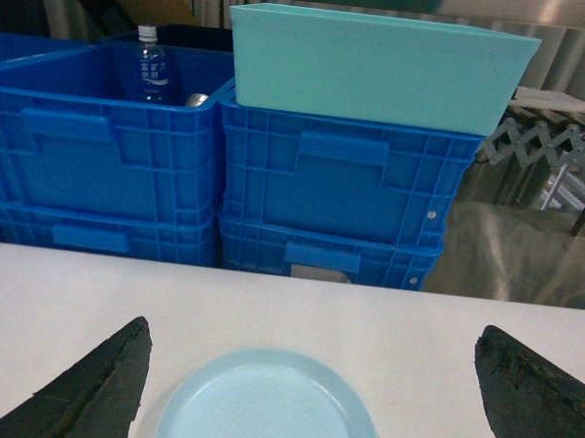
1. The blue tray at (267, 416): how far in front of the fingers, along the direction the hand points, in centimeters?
15.3 centimeters forward.
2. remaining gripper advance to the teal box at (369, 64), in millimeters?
Roughly 379 millimeters ahead of the tips.
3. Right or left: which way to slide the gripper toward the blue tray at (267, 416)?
My answer: left.
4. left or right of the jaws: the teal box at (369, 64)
Right, no doubt.
